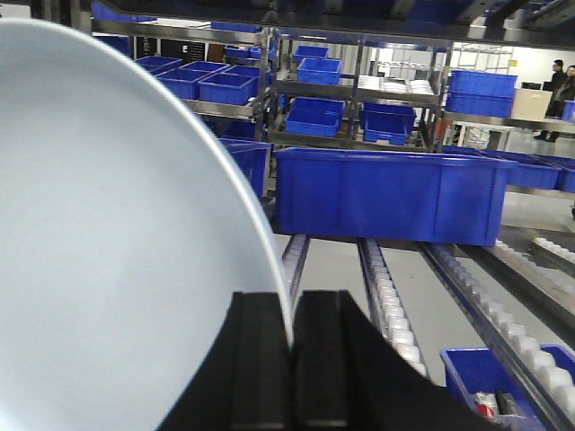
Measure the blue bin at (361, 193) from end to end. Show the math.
Real size ≈ 44.4 cm
Opposite edges: (278, 188), (502, 202)
Size in the image = √((502 - 278)² + (202 - 188)²) = 224 px
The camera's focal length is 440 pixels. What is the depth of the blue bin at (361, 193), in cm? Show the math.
Depth = focal length × real size / size in the image = 440 × 44.4 / 224 = 87.2 cm
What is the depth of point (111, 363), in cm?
15.9
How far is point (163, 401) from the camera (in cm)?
15.1
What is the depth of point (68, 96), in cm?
14.8
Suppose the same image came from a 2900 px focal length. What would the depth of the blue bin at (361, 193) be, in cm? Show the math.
Depth = focal length × real size / size in the image = 2900 × 44.4 / 224 = 574.8 cm
